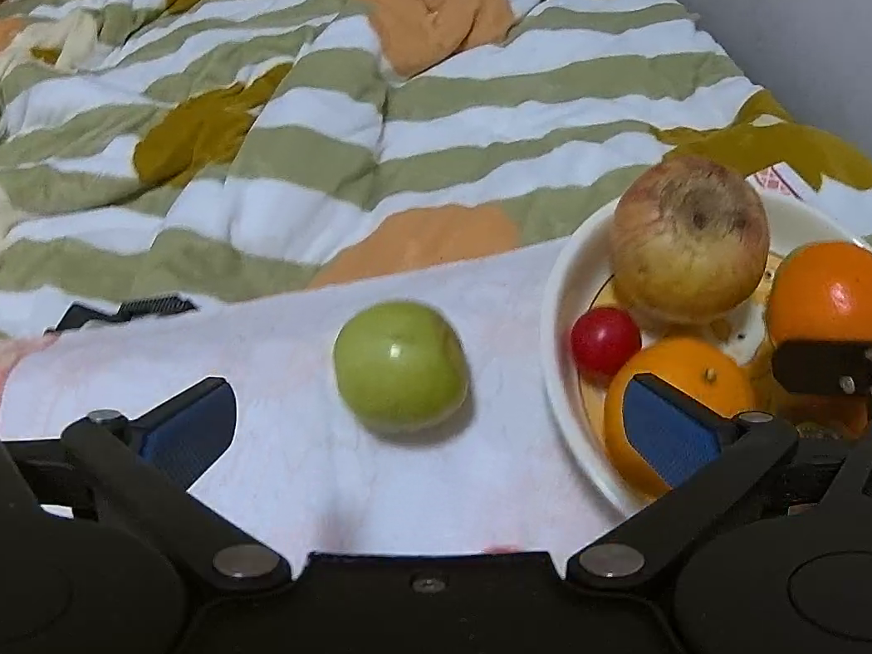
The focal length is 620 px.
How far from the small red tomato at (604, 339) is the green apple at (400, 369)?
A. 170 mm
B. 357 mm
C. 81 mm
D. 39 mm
C
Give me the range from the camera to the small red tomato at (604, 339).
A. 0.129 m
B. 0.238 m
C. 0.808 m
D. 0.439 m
B
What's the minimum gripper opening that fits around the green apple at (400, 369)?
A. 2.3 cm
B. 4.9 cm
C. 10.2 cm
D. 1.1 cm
B
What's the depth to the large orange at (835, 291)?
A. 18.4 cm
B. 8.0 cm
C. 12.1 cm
A
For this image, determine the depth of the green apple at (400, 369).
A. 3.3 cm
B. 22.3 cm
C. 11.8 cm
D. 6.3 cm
B
